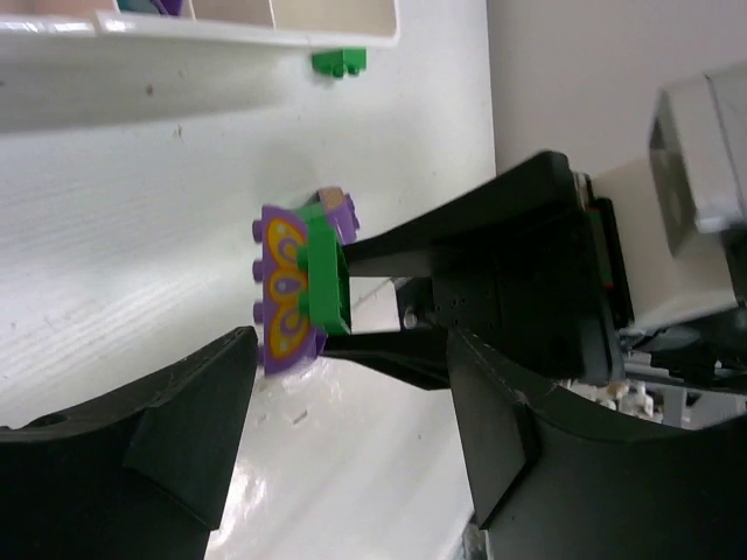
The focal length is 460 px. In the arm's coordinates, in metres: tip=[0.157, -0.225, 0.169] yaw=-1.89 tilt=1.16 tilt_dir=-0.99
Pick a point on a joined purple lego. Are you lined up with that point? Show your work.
Joined purple lego: pixel (280, 292)
Where the gripper would land, going straight down: (316, 330)
Gap right in the picture ≈ -0.008 m
Gap up in the picture ≈ 0.013 m
Picture right, in the arm's axes = (cos(yaw), sin(yaw)) = (cos(-1.89), sin(-1.89)) = (-0.314, -0.949)
Picture up, in the arm's axes = (-sin(yaw), cos(yaw)) = (0.949, -0.314)
Move = gap right · picture right + gap up · picture up = -0.008 · (-0.314, -0.949) + 0.013 · (0.949, -0.314) = (0.015, 0.004) m
Goal = tip + move = (0.157, -0.225) + (0.015, 0.004) = (0.172, -0.221) m
Length of the move = √(0.015² + 0.004²) = 0.016 m
Lined up (within 0.02 m)? 0.016 < 0.02, so yes
